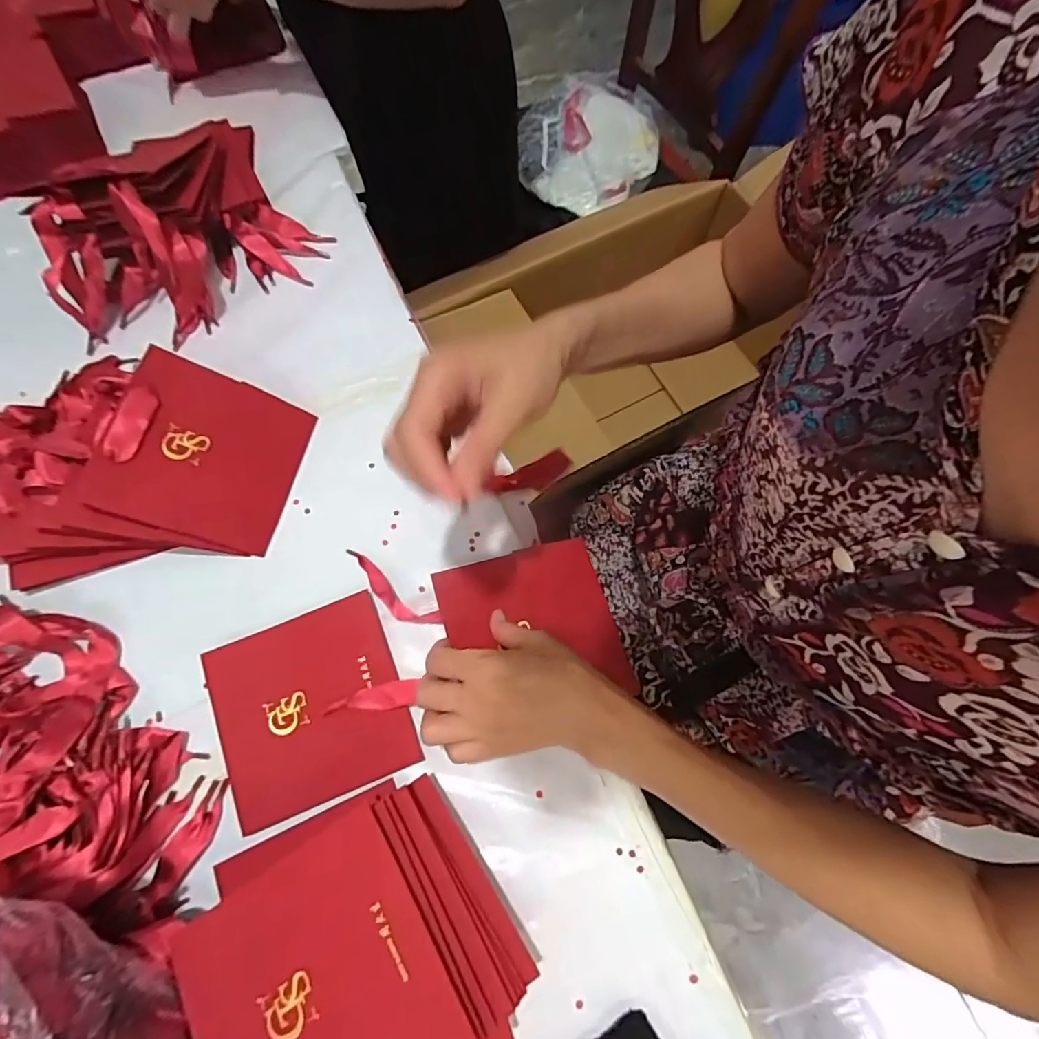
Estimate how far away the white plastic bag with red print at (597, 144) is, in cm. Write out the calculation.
Endpoints: (585, 73), (585, 216)
Physical size ≈ 28.6 cm
Size in the image = 216 - 73 = 143 px
Focal length ≈ 530 px
Distance from the camera = focal length × physical size / size in the image = 530 × 28.6 / 143 = 106.0 cm
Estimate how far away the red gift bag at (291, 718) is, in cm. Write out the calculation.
Endpoints: (220, 745), (397, 675)
Physical size ≈ 15.0 cm
Size in the image = √((397 - 220)² + (745 - 675)²) = 190 px
Distance from the camera = focal length × physical size / size in the image = 530 × 15.0 / 190 = 41.8 cm
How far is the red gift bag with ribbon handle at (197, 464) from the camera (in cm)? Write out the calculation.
Endpoints: (83, 467), (268, 546)
Physical size ≈ 17.3 cm
Size in the image = √((268 - 83)² + (546 - 467)²) = 201 px
Distance from the camera = focal length × physical size / size in the image = 530 × 17.3 / 201 = 45.6 cm
